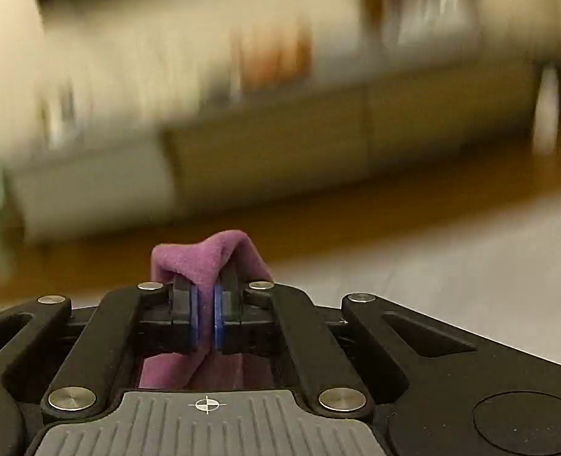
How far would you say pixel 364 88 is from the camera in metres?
1.127

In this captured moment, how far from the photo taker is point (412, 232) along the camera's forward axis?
3.892ft

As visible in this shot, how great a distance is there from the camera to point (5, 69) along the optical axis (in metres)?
1.340

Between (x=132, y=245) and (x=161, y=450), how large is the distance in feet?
4.678

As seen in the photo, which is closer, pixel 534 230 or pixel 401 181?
pixel 534 230

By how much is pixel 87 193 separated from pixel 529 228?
118.9cm

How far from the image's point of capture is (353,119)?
3.827ft

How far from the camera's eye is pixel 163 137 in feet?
3.911

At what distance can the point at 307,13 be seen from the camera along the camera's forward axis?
1325 mm

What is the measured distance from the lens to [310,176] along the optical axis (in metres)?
1.242

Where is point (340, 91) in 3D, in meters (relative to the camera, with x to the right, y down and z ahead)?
(0.159, -0.344, 1.130)

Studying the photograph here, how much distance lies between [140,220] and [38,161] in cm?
35.8

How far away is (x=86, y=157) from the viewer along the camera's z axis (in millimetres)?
1214

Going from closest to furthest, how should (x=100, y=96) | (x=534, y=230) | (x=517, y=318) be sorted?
(x=517, y=318)
(x=534, y=230)
(x=100, y=96)

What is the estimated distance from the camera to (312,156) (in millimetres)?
1211

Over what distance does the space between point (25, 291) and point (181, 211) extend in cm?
63.9

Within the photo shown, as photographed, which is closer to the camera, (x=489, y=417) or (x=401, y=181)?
(x=489, y=417)

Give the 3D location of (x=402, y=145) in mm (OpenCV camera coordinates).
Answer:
(338, -216, 1207)

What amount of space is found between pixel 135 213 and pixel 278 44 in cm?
68.9

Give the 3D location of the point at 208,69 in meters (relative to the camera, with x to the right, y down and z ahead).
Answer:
(-0.203, -0.462, 1.263)

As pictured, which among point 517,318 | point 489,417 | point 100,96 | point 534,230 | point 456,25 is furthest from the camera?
point 100,96

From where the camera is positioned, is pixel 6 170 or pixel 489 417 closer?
pixel 489 417

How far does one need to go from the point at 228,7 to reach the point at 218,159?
512 mm
